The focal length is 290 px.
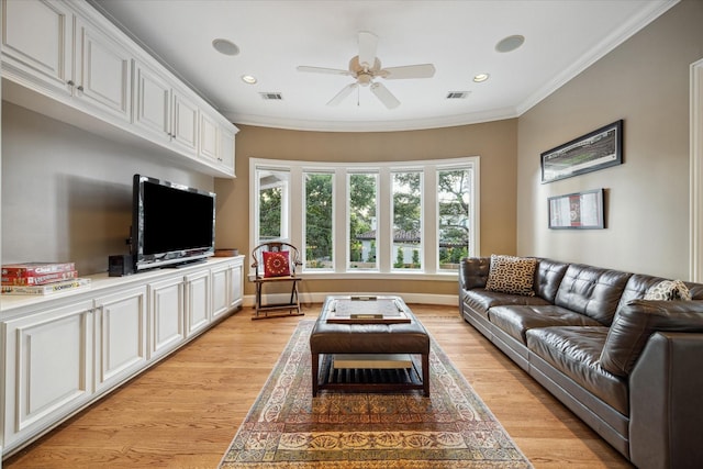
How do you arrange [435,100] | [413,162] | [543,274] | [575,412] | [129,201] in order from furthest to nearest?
[413,162]
[435,100]
[543,274]
[129,201]
[575,412]

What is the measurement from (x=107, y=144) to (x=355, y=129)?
323cm

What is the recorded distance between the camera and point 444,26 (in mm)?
2529

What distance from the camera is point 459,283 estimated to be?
155 inches

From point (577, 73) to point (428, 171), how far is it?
207 cm

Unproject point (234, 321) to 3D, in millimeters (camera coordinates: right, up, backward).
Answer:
(-1562, -1159, -3861)

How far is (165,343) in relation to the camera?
2.63m

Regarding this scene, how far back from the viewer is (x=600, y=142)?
2861mm

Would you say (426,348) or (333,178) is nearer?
(426,348)

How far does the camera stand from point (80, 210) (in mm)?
2293

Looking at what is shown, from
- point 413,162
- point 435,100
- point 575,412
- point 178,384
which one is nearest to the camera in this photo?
point 575,412

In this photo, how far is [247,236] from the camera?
4.50 metres

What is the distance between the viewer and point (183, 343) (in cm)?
294

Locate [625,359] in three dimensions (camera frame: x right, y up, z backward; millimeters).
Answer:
(1360, -621, -1435)

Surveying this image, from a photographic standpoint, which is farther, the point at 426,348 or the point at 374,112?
the point at 374,112

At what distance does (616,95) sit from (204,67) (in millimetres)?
4148

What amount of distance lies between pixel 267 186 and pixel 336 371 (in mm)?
3210

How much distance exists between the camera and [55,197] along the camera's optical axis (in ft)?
6.86

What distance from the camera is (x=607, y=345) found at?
1.54 metres

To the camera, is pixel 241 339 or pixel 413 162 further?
pixel 413 162

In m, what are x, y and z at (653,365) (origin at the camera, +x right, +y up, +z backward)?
(1.38, -0.60, -1.32)

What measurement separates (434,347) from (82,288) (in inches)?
115

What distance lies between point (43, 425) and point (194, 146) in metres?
2.67
